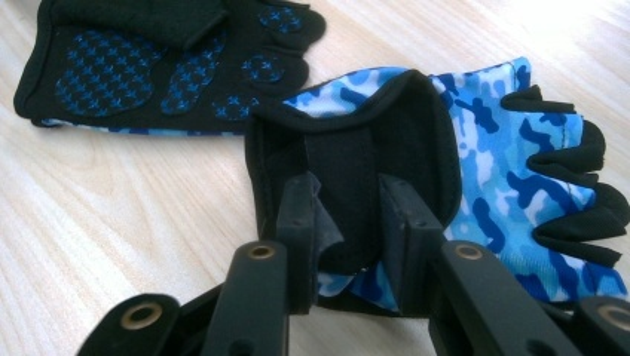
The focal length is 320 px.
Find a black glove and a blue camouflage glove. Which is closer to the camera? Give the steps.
Black glove: at (164, 63), depth ≈ 13.9 cm
Blue camouflage glove: at (511, 169), depth ≈ 9.5 cm
Comparison: 9.5 < 13.9
Closer: blue camouflage glove
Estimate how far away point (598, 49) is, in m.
0.132
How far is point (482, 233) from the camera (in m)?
0.092
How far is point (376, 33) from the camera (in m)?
0.143
